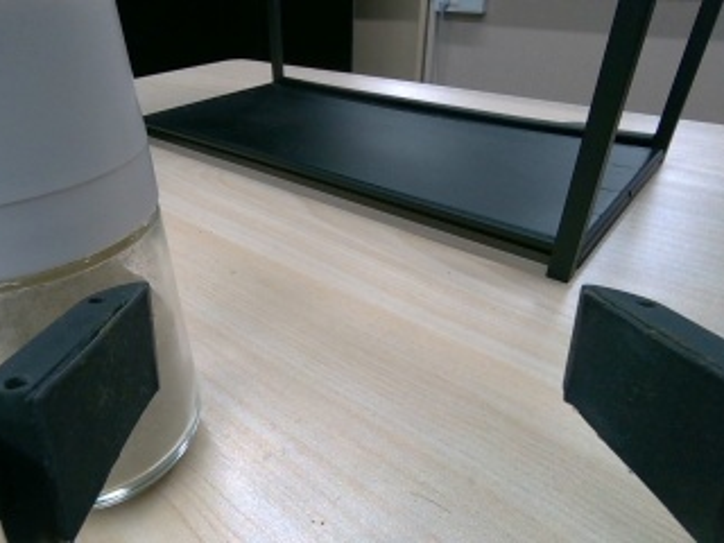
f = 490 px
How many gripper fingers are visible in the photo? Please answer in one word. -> Two
Judging from the image, how far is the spot at pixel (668, 23) from the spot at pixel (553, 134), in cm? Answer in a sentence. -> The segment joining the spot at pixel (668, 23) and the spot at pixel (553, 134) has a length of 111.9cm.
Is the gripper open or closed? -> The gripper is open.
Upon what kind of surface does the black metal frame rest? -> On a light wooden surface
What's the spatial distance between the spot at pixel (530, 240) and the jar at (5, 193), in cm? Answer in a sentence. -> The actual distance between the spot at pixel (530, 240) and the jar at (5, 193) is close to 19.5cm.
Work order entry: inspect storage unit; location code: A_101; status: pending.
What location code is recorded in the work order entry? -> A_101
